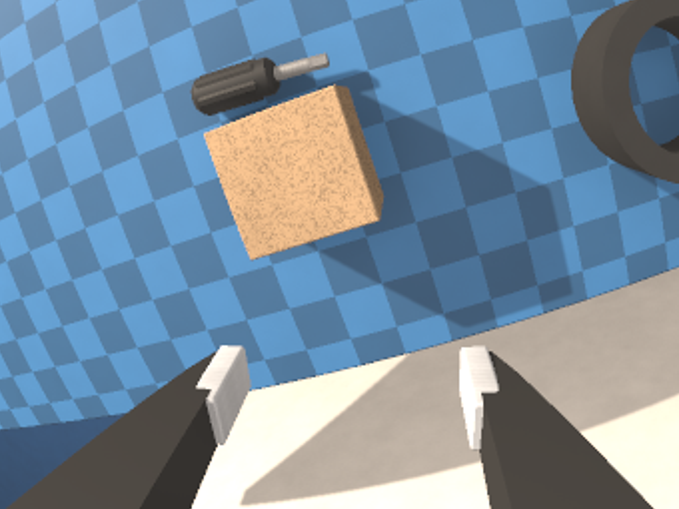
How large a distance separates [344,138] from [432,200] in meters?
0.09

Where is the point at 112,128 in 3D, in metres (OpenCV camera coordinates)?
(-0.149, -0.079, 0.297)

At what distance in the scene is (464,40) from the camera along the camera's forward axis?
0.26 meters

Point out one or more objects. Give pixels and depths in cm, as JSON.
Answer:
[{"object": "screwdriver", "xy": [248, 82], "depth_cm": 25.7}, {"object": "box", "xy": [296, 172], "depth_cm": 23.1}]

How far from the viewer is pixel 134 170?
0.998 feet

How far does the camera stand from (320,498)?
56.9 centimetres

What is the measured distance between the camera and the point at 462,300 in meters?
0.30

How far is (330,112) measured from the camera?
0.22m

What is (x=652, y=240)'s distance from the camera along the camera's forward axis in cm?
27.8

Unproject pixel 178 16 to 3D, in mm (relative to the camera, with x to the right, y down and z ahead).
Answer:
(-101, -141, 271)

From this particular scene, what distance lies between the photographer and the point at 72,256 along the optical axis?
33.0 cm

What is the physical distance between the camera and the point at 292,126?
0.736ft
